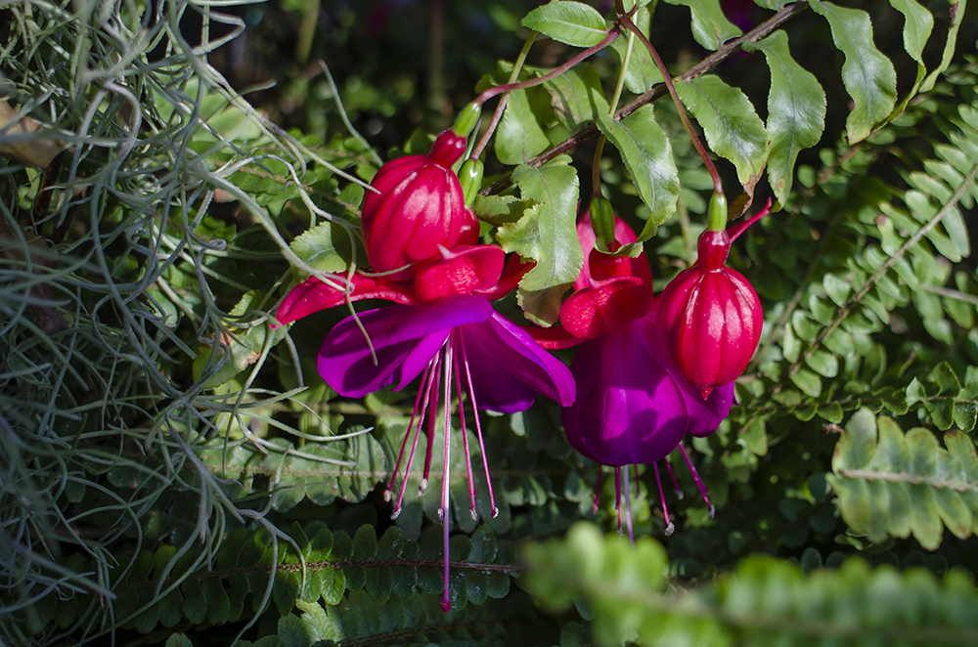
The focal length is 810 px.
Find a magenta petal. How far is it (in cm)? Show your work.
Pixel: (394, 343)
Edge pixels: (320, 374), (488, 302)
Size in pixels = sqrt((488 - 320)^2 + (374 - 302)^2) = 183 px
Real size ≈ 3.3 cm
Depth = focal length * real size / size in pixels = 810 * 3.3 / 183 = 14.6 cm
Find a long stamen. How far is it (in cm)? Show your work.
Pixel: (446, 478)
Edge pixels: (444, 611), (450, 343)
Size in pixels = sqrt((450 - 444)^2 + (611 - 343)^2) = 268 px
Real size ≈ 5.2 cm
Depth = focal length * real size / size in pixels = 810 * 5.2 / 268 = 15.7 cm
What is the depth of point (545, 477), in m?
0.19
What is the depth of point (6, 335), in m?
0.15
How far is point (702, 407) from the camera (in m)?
0.15
